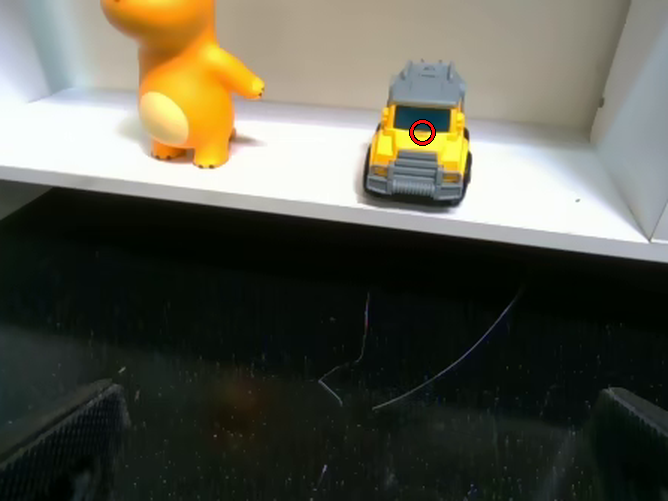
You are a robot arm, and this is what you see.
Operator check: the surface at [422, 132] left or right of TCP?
right

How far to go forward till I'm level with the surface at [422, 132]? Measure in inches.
8.2 inches

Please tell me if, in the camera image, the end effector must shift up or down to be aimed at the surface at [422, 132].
up

